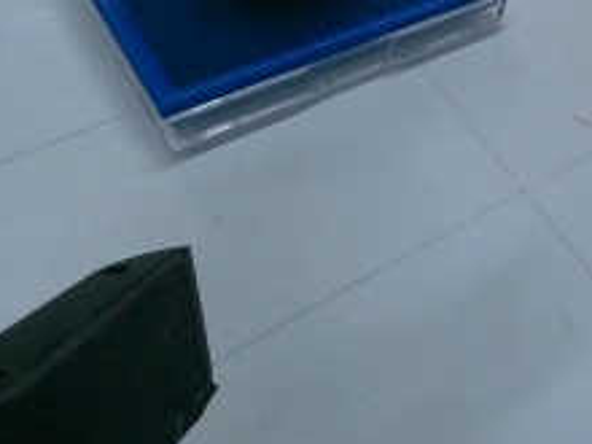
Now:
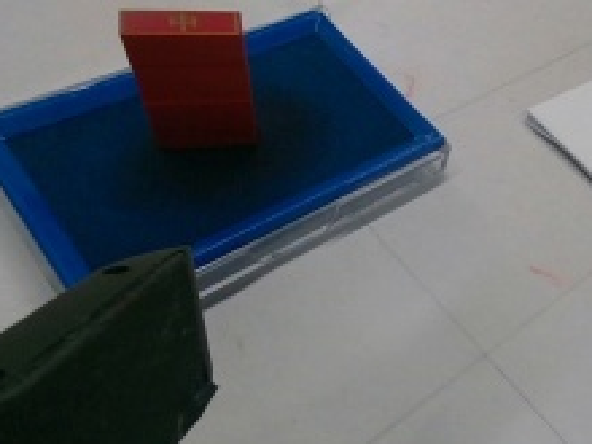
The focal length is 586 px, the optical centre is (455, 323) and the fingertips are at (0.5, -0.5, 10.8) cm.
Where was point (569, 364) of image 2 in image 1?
out of view
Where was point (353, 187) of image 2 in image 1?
[411, 21]
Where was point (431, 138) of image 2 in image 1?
out of view
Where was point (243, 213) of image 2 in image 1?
[306, 36]
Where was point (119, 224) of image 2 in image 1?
[194, 37]
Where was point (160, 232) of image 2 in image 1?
[227, 47]
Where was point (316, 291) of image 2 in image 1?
[369, 120]
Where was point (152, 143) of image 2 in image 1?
out of view
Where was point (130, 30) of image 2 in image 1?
out of view
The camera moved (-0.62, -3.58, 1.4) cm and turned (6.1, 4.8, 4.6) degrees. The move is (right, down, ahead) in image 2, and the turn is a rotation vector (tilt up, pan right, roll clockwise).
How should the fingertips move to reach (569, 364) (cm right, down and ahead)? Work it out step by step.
Match in image 1: out of view, so can't triangulate
Estimated depth ≈ 19.9 cm
Right of the camera = (x - centre x) · depth / focal length = (569 - 455) · 19.9 / 586 = 3.9 cm
Down from the camera = (y - centre y) · depth / focal length = (364 - 323) · 19.9 / 586 = 1.4 cm
Offset = (right, down, depth) - fingertips = (3.9, 1.4, 19.9) - (0.5, -0.5, 10.8) = (3.4, 1.9, 9.1) cm
Between the fingers? no
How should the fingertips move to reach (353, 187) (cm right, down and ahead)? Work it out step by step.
Match in image 1: (411, 21)
Lens distortion: small
Without the rotation = (411, 21) rotated by (-6.1, -4.8, -4.6) degrees = (344, 99)
Disparity in y = 99 - 187 = -88 px
Pixels from centre = 99 - 323 = -224 px
Depth = (focal length · move down - pixels from centre · move ahead) / disparity = (586 · (-3.58) - (-224) · 1.4) / (-88) = (-2097.88 - (-313.6)) / (-88) = -1784.28 / (-88) = 20.3 cm
Right of the camera = (x - centre x) · depth / focal length = (353 - 455) · 20.3 / 586 = -3.5 cm
Down from the camera = (y - centre y) · depth / focal length = (187 - 323) · 20.3 / 586 = -4.7 cm
Offset = (right, down, depth) - fingertips = (-3.5, -4.7, 20.3) - (0.5, -0.5, 10.8) = (-4.0, -4.2, 9.5) cm
Between the fingers? no
